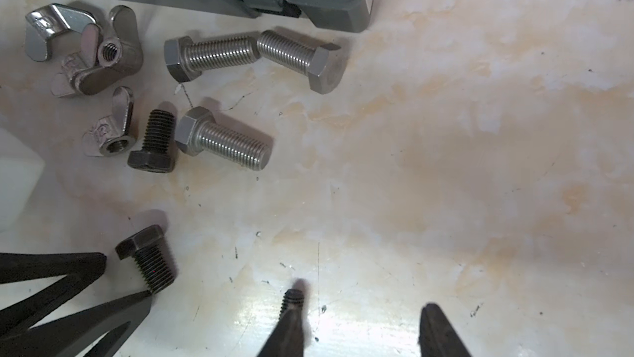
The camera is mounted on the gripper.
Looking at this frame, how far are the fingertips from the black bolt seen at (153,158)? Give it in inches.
Around 6.5 inches

